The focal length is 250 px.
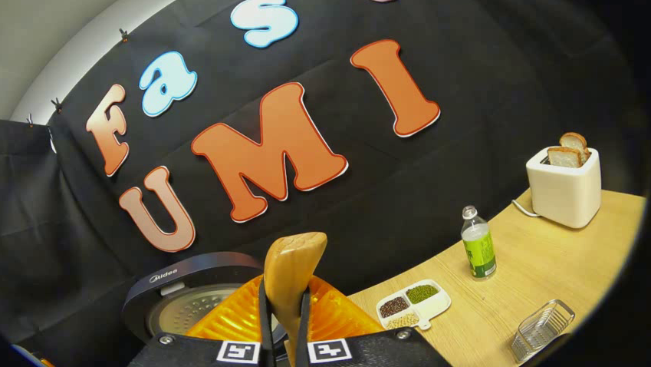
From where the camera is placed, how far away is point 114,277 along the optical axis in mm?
622

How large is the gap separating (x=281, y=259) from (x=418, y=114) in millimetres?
647

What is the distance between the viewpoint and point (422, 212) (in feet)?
2.212

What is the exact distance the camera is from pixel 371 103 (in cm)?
62.2

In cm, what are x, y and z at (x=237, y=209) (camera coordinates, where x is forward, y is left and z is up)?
(66.1, 24.7, -8.9)

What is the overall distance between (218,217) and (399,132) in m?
0.585

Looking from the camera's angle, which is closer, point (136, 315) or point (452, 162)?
point (136, 315)

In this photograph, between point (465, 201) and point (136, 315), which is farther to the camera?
point (465, 201)

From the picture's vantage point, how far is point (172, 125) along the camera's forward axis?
2.035 feet

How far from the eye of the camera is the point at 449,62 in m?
0.603

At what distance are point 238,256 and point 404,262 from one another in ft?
1.979

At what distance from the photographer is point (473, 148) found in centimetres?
64.6

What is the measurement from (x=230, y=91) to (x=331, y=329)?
0.691 meters

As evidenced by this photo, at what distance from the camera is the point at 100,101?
59.4 centimetres

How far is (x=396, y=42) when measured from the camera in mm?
592

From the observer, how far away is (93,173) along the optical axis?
25.22 inches

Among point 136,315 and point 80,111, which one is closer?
point 136,315

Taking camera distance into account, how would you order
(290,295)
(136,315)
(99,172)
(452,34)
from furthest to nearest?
(99,172)
(452,34)
(136,315)
(290,295)

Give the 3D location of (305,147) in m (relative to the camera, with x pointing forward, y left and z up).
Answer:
(0.634, 0.051, 0.106)

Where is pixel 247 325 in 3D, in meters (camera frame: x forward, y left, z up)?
(0.082, 0.029, -0.067)

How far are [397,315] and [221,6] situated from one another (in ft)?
3.752

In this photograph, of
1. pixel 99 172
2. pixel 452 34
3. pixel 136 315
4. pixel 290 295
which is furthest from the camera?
pixel 99 172

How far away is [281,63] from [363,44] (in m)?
0.246
